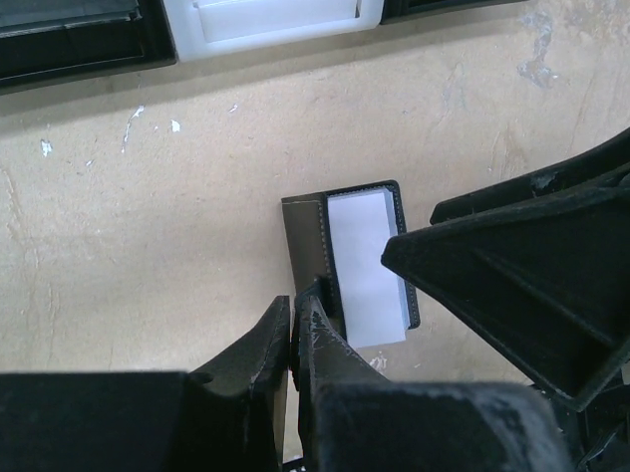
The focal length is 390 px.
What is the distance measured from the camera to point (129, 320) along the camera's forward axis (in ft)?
0.766

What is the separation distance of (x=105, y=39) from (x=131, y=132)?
0.054 meters

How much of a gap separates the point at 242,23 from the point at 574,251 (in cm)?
18.7

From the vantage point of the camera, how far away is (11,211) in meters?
0.216

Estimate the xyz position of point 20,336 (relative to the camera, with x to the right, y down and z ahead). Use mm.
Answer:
(-168, 57, 220)

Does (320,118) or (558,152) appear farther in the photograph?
(558,152)

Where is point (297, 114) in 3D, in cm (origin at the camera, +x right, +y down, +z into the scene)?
(-1.1, -7.9, 25.3)

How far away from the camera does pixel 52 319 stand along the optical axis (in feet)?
0.732

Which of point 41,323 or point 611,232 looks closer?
point 611,232

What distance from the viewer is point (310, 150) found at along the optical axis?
25.6 centimetres

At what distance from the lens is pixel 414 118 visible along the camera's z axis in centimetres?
27.3

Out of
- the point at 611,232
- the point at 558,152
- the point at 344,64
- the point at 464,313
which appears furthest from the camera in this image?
the point at 558,152

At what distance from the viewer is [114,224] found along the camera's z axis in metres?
0.229

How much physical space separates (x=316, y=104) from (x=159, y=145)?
0.102 meters

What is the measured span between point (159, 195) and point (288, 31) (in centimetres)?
12.1

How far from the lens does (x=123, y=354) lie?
0.234 meters

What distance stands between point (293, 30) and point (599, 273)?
0.628 feet

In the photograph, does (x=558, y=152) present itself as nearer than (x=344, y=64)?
No

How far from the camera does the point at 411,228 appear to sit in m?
0.277

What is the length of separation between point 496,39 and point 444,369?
25.1cm

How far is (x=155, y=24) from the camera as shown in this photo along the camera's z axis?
0.186 metres

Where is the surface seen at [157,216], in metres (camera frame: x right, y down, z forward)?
(-0.095, -0.012, 0.235)

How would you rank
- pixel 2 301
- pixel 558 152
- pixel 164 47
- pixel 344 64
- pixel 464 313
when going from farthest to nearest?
pixel 558 152
pixel 344 64
pixel 2 301
pixel 164 47
pixel 464 313
